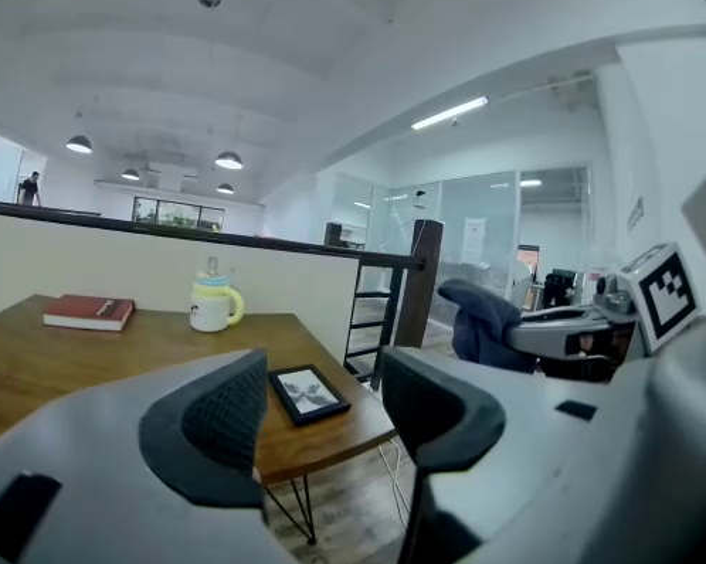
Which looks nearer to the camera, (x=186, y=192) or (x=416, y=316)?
(x=416, y=316)

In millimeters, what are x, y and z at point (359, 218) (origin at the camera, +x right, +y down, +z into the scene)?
(137, -1197, 3945)

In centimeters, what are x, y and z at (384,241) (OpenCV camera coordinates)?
(65.8, -81.1, 428.4)

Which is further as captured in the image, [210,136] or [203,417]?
[210,136]

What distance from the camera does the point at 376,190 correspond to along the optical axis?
12.959ft

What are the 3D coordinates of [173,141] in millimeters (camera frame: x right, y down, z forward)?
(-4187, -3218, 3257)

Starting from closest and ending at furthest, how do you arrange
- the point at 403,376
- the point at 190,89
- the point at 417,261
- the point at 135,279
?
the point at 403,376 < the point at 135,279 < the point at 417,261 < the point at 190,89

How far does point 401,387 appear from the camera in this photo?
85 mm

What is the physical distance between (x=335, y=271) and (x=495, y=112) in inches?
134.62

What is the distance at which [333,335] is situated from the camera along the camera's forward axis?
0.986 metres

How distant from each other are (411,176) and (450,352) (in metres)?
3.008

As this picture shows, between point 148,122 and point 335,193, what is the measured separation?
4.415 metres

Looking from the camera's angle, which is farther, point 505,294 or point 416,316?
point 505,294

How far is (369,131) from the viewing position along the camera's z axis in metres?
1.752

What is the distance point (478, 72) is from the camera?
87.5 centimetres

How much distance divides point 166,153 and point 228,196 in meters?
2.129

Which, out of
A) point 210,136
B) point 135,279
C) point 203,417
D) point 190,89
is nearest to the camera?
point 203,417

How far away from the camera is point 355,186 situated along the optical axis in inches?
147.24

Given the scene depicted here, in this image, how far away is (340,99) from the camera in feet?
6.872

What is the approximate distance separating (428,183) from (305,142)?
7.298ft

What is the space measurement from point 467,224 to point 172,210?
6442mm

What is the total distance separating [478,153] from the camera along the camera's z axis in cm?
261.4

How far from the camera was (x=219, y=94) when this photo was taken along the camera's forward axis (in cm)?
229.7
